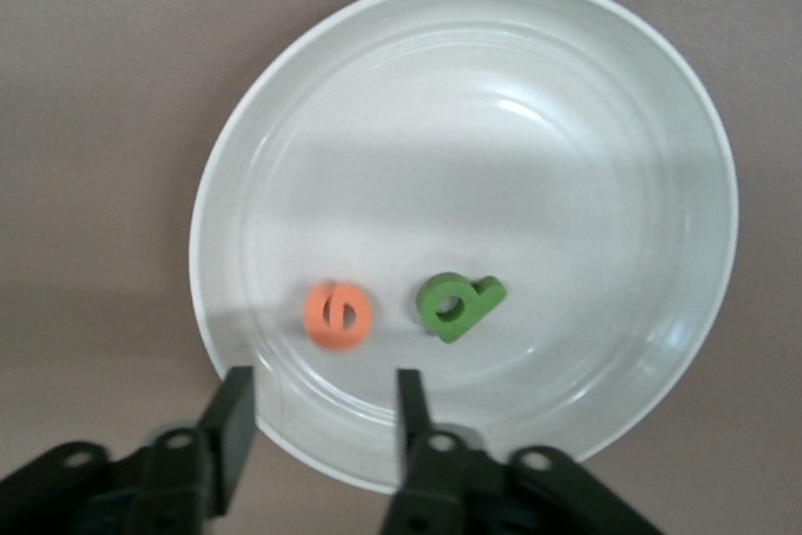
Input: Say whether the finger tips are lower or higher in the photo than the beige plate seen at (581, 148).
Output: lower
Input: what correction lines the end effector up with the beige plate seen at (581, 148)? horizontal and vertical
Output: 9.4 centimeters to the right, 7.6 centimeters up
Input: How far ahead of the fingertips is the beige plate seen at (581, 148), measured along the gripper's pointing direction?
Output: 4.7 centimeters
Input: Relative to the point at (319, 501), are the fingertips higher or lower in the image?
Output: higher
